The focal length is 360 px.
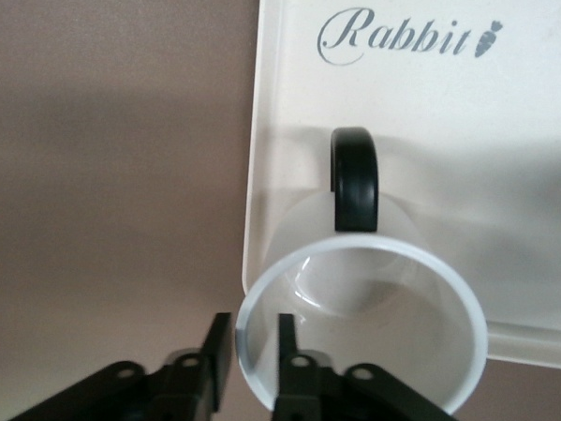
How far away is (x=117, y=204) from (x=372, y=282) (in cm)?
16.5

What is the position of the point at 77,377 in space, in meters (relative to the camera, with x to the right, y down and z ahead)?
(-0.158, 0.129, 0.277)

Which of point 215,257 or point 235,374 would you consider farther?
point 235,374

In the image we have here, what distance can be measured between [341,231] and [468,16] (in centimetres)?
12.6

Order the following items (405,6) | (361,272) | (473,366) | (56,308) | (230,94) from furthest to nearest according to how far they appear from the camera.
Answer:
(56,308) > (361,272) > (230,94) > (405,6) > (473,366)

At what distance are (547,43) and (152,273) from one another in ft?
0.830

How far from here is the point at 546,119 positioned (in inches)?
7.22

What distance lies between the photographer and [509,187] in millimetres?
196

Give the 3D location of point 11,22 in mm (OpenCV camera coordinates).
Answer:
(-149, -104, 197)

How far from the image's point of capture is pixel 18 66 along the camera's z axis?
0.204m

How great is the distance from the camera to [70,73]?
203 mm

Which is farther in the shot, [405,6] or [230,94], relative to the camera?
[230,94]

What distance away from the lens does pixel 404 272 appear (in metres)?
0.215

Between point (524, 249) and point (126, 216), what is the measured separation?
237 mm

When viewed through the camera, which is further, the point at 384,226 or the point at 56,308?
the point at 56,308

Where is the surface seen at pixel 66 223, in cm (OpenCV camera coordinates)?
(-14.1, 0.9, 23.4)

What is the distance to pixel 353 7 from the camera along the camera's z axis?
0.176m

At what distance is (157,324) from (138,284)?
33mm

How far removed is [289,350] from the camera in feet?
0.425

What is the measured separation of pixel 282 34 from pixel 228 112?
0.049 metres

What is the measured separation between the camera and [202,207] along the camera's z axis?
0.725 feet

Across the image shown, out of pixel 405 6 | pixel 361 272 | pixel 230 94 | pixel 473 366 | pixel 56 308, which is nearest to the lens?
pixel 473 366

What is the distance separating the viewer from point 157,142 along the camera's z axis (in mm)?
211
